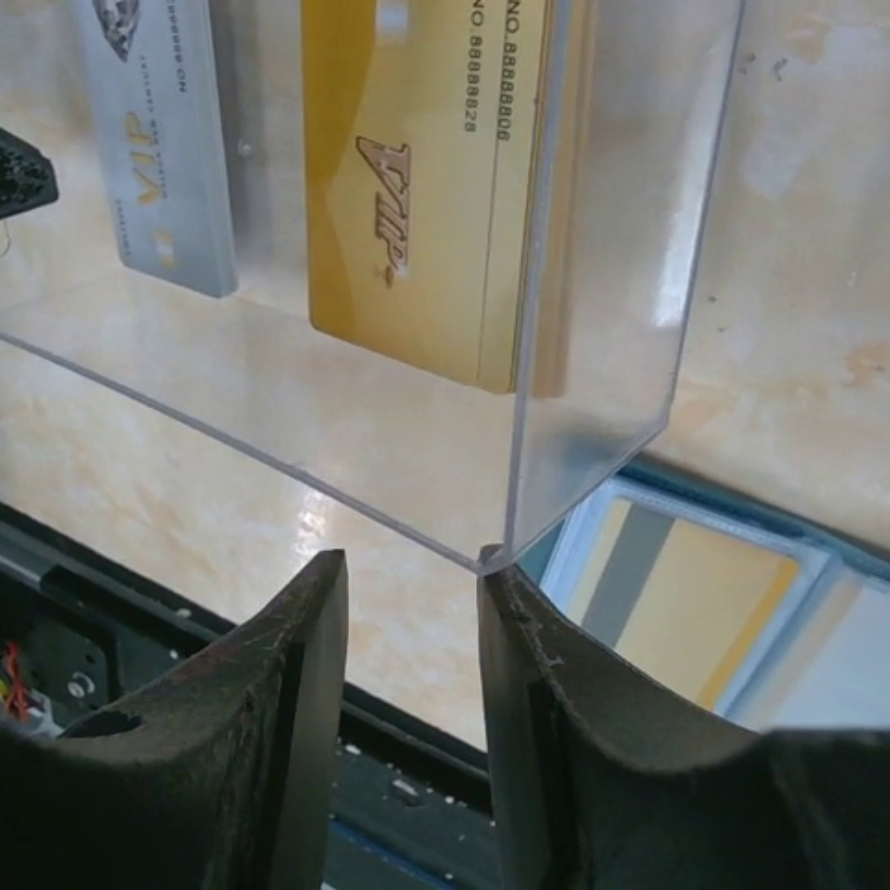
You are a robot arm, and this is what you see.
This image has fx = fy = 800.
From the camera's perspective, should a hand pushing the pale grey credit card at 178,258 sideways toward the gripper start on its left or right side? left
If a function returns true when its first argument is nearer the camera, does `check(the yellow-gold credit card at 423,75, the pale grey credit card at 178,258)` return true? yes
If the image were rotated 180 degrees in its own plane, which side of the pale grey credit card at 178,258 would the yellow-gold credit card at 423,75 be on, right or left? left
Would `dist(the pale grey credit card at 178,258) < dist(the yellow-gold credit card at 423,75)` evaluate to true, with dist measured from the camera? no
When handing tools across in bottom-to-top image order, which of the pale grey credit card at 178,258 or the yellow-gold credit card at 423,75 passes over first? the pale grey credit card
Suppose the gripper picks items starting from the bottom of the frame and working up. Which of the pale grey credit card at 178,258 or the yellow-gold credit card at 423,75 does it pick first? the pale grey credit card
